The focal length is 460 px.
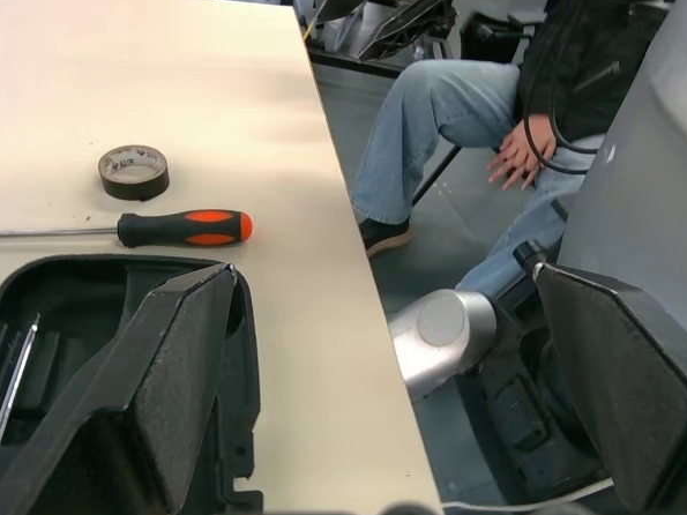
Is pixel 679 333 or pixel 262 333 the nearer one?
pixel 679 333

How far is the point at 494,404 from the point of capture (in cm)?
43.2

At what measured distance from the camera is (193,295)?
0.081 meters

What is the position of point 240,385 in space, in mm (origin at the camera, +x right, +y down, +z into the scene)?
(-53, 66, 238)

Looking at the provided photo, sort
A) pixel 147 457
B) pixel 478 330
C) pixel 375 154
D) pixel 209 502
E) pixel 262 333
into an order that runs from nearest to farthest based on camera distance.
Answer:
pixel 147 457, pixel 209 502, pixel 262 333, pixel 478 330, pixel 375 154

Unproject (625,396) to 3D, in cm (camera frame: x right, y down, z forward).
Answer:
(4.5, 2.2, 7.2)

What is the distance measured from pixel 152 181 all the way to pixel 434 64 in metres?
0.869

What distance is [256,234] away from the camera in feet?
1.150

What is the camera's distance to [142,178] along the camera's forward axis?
1.150 ft

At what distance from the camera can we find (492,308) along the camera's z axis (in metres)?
0.499

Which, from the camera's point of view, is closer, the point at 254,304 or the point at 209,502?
the point at 209,502

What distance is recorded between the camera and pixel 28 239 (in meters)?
0.310

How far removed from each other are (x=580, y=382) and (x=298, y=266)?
0.262m

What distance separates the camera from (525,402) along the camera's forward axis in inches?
15.79

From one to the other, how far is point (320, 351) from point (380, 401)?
0.159 ft

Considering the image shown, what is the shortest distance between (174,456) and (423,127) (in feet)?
3.621

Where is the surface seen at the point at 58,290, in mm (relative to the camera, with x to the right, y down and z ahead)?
(-168, 19, 269)

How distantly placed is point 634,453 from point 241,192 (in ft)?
1.132

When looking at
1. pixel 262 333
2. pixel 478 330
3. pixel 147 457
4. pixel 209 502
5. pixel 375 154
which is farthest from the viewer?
pixel 375 154

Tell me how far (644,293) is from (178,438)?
80 mm

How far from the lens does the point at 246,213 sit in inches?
14.33

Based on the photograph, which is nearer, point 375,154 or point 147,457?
point 147,457

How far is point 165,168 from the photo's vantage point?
36.2cm
